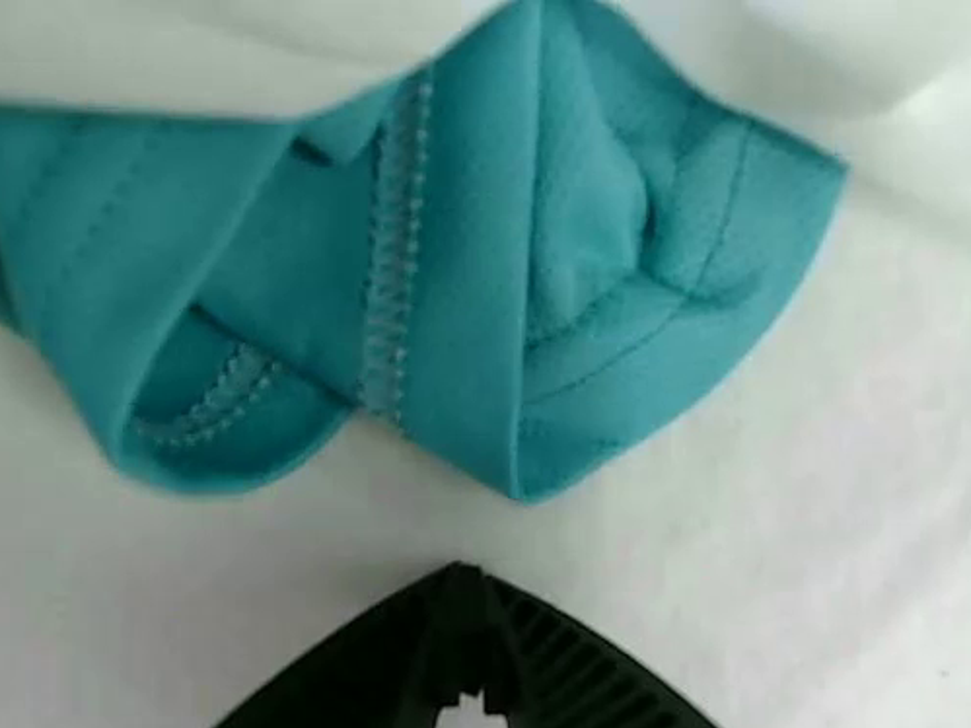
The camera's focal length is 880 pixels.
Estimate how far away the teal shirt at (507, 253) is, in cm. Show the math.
True size ≈ 9.2 cm
Edge pixels: (13, 329), (834, 203)
Size in the image = sqrt((834 - 13)^2 + (329 - 203)^2) = 831 px
Distance from the camera = focal length * true size / size in the image = 880 * 9.2 / 831 = 9.7 cm
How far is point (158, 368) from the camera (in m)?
0.107
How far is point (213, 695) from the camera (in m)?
0.123
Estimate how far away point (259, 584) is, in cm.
11.8
